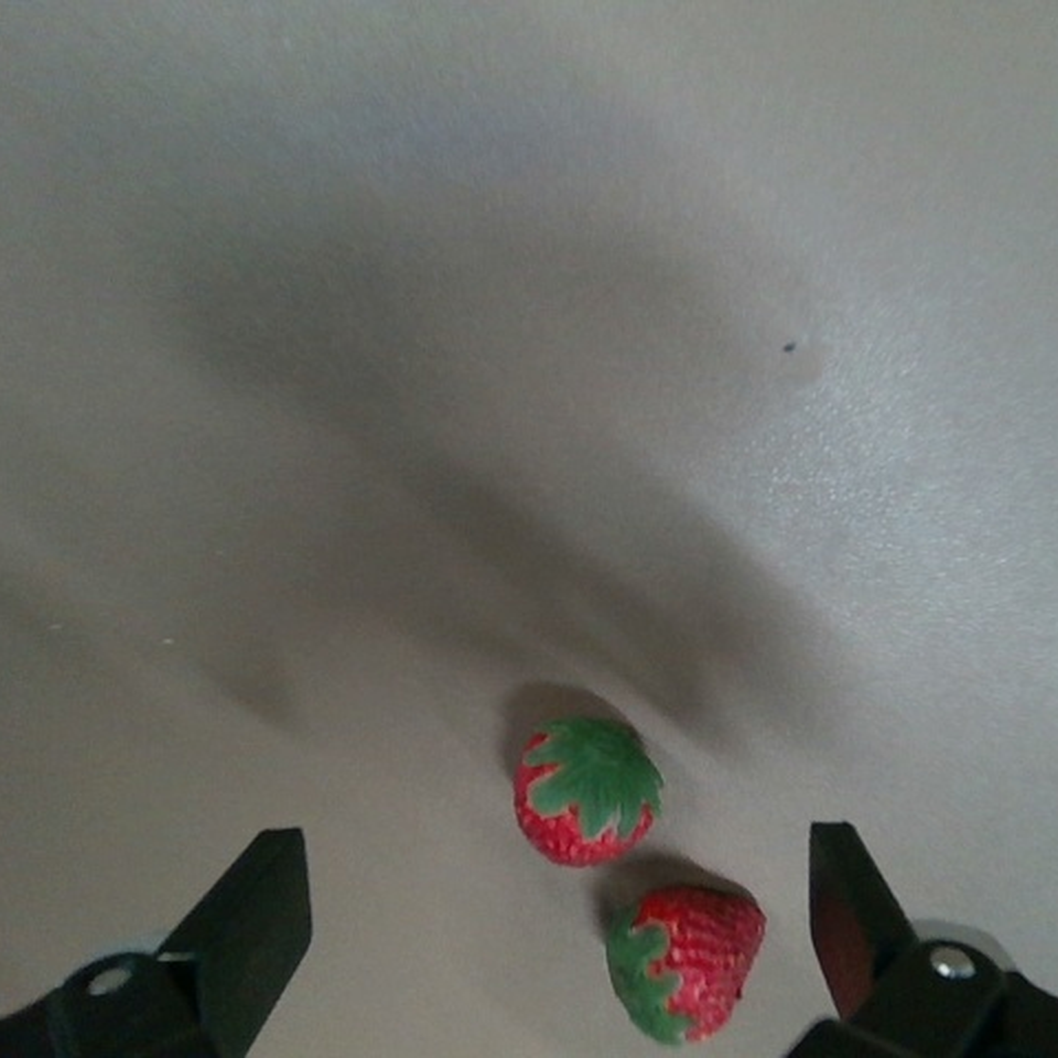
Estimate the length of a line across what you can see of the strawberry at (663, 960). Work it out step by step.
True span ≈ 3.1 cm
Opposite edges: (607, 949), (745, 977)
Span in pixels = √((745 − 607)² + (977 − 949)²) = 141 px
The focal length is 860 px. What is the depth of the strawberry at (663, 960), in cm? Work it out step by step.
Distance from the camera = focal length × true span / span in pixels = 860 × 3.1 / 141 = 18.9 cm
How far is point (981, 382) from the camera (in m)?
0.17
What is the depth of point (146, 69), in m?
0.17
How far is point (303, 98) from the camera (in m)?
0.17
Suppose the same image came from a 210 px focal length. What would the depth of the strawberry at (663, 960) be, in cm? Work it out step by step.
Distance from the camera = focal length × true span / span in pixels = 210 × 3.1 / 141 = 4.6 cm
